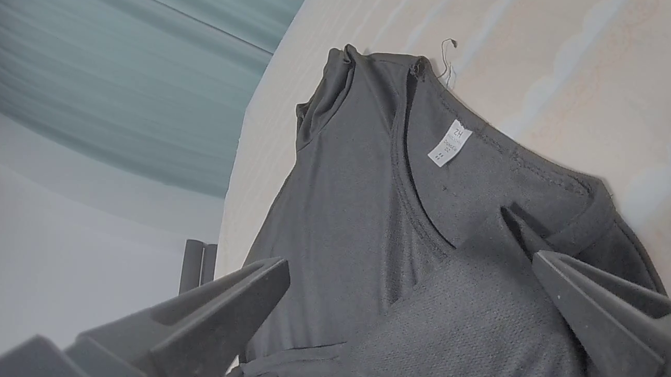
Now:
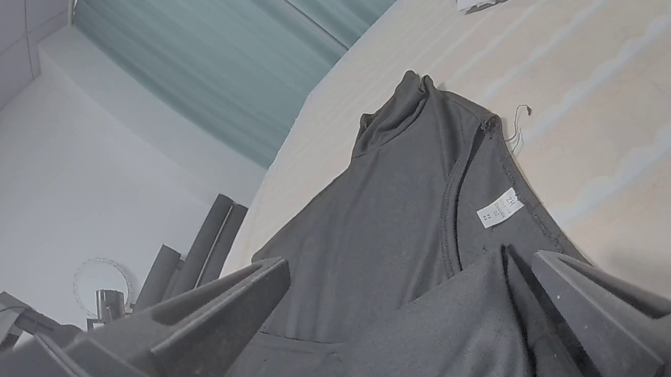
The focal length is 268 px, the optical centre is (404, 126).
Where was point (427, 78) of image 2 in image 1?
[350, 47]
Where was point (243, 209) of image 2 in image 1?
[214, 246]
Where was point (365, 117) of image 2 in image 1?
[300, 107]
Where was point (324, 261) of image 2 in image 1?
[298, 262]
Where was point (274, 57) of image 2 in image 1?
[201, 82]
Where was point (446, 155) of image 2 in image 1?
[383, 112]
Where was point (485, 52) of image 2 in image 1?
[401, 6]
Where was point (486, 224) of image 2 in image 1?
[440, 163]
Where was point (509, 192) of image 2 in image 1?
[455, 124]
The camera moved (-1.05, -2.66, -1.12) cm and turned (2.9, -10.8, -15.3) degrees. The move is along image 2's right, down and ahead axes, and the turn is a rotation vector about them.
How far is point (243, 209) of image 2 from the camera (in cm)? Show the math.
Same point in image 1: (214, 246)
Lens distortion: too large to triangulate
Depth ≈ 211.5 cm
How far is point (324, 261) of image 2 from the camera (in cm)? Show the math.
Same point in image 1: (298, 262)
Lens distortion: too large to triangulate
Depth ≈ 31.3 cm
